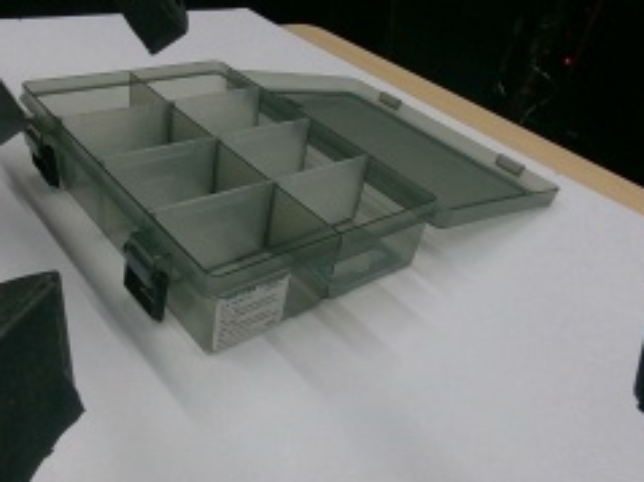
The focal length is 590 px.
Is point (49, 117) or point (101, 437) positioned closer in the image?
point (101, 437)

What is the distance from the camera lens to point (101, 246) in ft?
0.914

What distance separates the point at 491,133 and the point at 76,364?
413 millimetres

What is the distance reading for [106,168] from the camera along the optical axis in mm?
265

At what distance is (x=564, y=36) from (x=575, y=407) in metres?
1.929

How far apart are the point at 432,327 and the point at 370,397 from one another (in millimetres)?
55

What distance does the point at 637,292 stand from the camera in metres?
0.320

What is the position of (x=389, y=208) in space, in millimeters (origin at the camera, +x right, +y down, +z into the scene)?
(35, -17, 312)

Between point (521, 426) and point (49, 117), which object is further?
point (49, 117)

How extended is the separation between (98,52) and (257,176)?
0.925 ft

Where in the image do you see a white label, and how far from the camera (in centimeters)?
[254,311], 23.4 centimeters

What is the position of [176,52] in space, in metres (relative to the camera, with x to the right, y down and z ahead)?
(-0.127, -0.165, 0.511)

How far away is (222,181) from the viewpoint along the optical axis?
30.6 cm

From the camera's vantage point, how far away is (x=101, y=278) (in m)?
0.260

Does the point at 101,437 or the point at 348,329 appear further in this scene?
the point at 348,329

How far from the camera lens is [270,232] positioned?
0.937ft

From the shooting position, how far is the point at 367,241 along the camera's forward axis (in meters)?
0.258

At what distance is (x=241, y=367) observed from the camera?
23.2 cm
